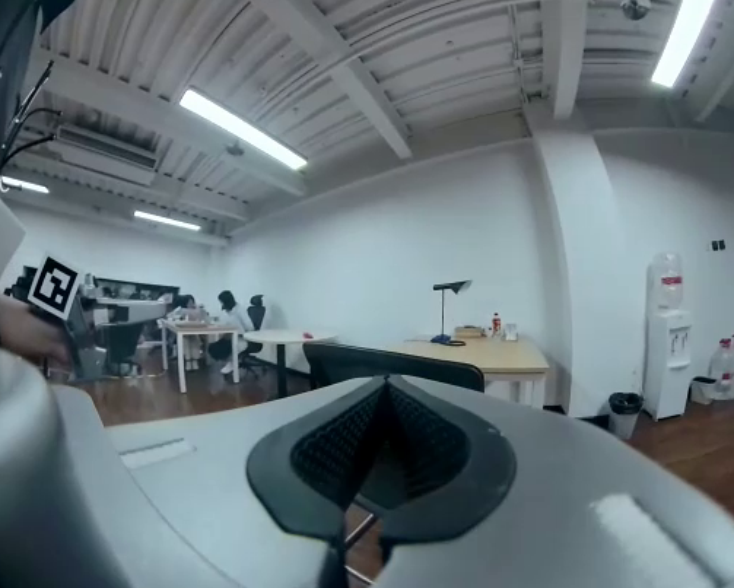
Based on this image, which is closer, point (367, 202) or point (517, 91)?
point (517, 91)

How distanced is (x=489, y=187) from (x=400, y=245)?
1133mm

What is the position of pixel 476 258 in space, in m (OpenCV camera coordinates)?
(1.050, -0.323, 1.937)

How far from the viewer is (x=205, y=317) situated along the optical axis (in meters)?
2.85

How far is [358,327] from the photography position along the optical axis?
104.95 inches

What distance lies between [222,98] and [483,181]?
2869 millimetres

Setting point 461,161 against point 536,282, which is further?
point 461,161

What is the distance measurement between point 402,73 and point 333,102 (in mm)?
768

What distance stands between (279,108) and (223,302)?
105.66 inches

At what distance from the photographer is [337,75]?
1178 millimetres

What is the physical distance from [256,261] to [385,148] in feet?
10.16

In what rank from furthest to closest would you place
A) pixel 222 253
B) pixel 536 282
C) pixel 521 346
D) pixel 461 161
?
pixel 222 253, pixel 461 161, pixel 536 282, pixel 521 346

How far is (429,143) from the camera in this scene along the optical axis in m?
2.09

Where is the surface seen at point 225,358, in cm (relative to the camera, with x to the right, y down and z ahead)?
(-207.7, 97.4, 296.1)

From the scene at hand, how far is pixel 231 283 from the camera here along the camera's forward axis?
456.7cm

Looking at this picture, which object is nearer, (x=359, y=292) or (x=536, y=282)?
(x=536, y=282)

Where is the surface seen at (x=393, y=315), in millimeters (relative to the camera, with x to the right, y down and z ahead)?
(287, 244, 2416)

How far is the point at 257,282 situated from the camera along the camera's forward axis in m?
3.92

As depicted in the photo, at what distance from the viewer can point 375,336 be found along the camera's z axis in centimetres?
253.1

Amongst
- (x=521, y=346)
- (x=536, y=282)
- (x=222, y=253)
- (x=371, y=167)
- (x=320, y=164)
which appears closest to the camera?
(x=521, y=346)

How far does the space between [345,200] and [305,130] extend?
103.6 cm

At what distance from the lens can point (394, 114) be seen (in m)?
1.80

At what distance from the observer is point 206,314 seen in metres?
2.88
